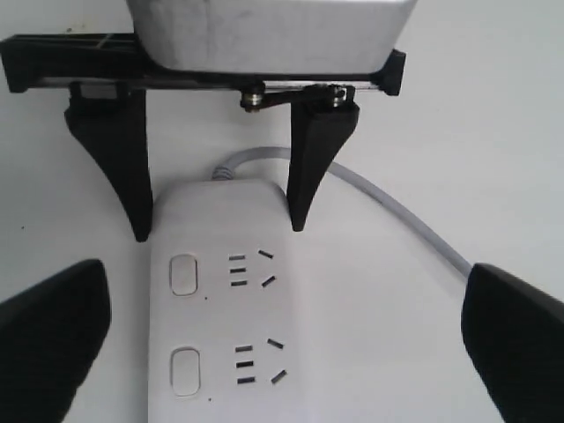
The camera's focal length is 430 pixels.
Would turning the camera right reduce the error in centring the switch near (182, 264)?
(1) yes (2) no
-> (2)
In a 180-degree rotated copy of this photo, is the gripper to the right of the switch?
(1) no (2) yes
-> (1)
